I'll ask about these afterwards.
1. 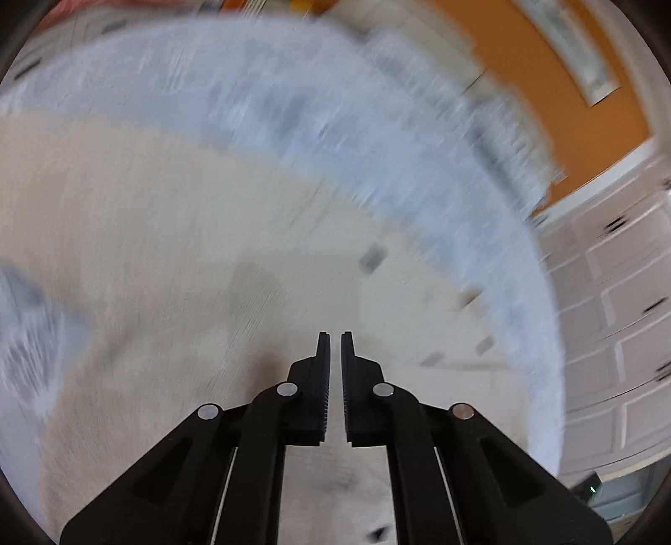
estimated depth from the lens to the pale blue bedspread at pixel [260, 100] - 28.2 cm
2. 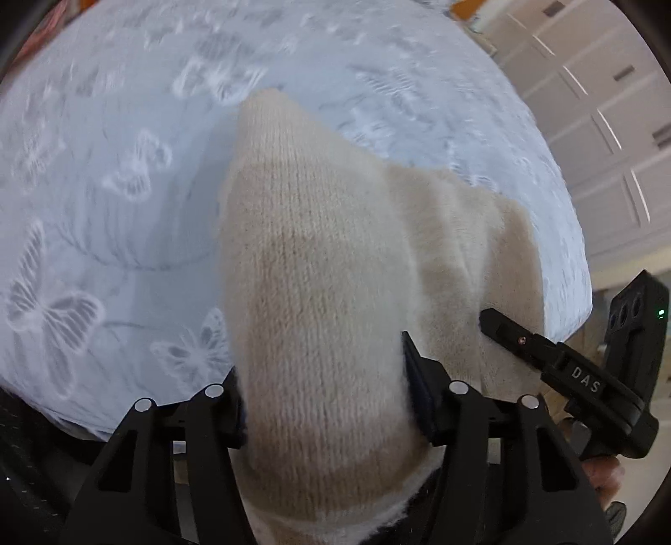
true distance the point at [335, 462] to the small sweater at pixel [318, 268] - 7.0 cm
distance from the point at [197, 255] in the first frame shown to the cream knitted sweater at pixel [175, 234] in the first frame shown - 2.4 cm
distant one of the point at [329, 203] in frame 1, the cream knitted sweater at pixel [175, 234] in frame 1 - The point at [329, 203] in frame 1
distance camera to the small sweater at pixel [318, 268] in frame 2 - 9.5 cm
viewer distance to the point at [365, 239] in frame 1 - 27.7 cm
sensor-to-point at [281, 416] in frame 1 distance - 6.5 cm
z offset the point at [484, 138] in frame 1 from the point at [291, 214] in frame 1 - 81.0 cm
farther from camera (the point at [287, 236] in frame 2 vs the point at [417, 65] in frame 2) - The point at [417, 65] in frame 2
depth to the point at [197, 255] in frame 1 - 16.5 cm
